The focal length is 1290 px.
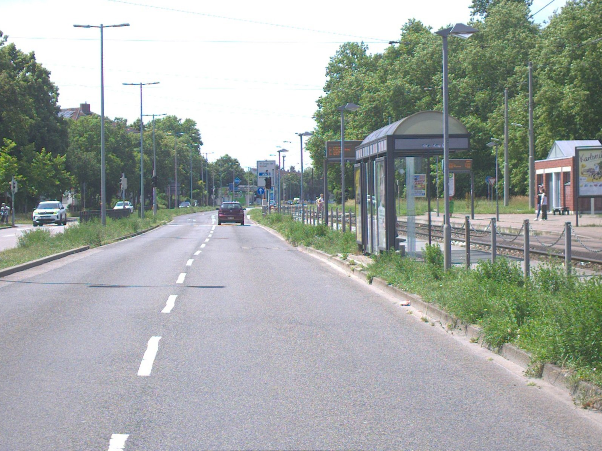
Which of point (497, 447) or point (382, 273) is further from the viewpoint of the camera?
point (382, 273)

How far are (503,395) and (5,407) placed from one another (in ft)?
12.5

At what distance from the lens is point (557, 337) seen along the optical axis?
38.8 feet

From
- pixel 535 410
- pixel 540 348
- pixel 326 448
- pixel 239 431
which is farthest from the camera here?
pixel 540 348

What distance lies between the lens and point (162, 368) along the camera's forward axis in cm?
1156

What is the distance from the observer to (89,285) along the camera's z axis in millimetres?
21748

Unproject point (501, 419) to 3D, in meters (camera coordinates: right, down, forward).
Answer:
(1.40, 1.35, 9.03)

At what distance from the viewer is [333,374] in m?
11.1

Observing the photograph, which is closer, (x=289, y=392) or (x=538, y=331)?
(x=289, y=392)

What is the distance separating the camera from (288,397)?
32.7ft

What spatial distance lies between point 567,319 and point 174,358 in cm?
380

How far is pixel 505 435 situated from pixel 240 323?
24.5ft

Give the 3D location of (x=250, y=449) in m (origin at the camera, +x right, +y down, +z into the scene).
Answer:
(-0.31, 1.36, 7.84)

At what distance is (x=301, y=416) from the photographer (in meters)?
9.13

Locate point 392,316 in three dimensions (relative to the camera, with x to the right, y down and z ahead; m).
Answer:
(1.17, 1.16, 16.53)

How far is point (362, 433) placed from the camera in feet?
27.9

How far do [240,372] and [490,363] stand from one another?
7.97 feet

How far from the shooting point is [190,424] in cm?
870

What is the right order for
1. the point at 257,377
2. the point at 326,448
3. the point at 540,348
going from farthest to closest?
the point at 540,348, the point at 257,377, the point at 326,448

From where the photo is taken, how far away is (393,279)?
21.8m

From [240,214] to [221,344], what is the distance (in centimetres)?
6544

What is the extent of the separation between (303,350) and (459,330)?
252 centimetres
